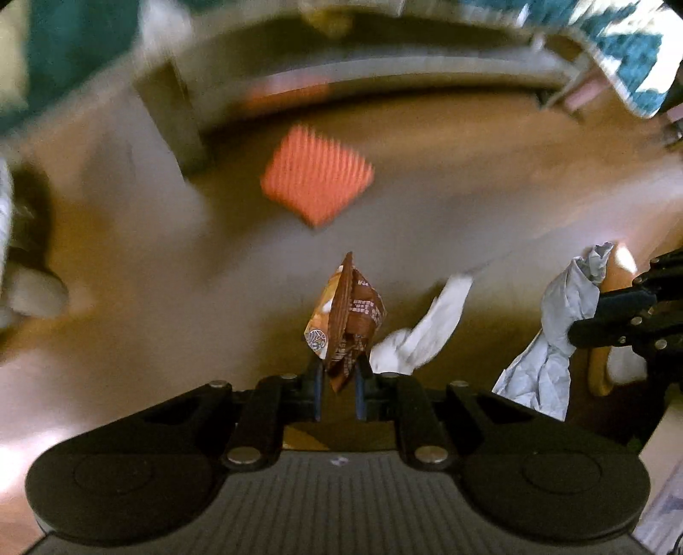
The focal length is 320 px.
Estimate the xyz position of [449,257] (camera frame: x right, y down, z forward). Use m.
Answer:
(0.133, -0.031, 0.364)

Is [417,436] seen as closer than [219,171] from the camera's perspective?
Yes

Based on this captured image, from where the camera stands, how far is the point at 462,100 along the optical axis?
0.40 meters

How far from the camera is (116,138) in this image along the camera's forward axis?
11.99 inches

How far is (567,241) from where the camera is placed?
0.41 meters

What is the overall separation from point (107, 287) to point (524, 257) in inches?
20.80

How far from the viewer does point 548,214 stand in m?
0.41

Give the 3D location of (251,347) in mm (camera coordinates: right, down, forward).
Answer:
(-89, 65, 317)

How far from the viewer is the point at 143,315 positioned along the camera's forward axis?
0.981 ft

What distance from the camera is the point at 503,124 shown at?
1.337 ft

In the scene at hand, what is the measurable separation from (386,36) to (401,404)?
0.34 m

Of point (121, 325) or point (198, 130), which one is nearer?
point (198, 130)

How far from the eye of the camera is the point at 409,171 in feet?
1.20

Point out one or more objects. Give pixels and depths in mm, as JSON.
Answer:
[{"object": "foam mat", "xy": [317, 184], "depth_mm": 328}, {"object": "bench", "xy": [384, 81], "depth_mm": 294}, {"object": "floor", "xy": [469, 205], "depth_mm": 377}]

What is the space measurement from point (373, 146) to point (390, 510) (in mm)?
379

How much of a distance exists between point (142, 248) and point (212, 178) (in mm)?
111

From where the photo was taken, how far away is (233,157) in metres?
0.33

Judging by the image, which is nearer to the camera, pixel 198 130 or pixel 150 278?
pixel 198 130
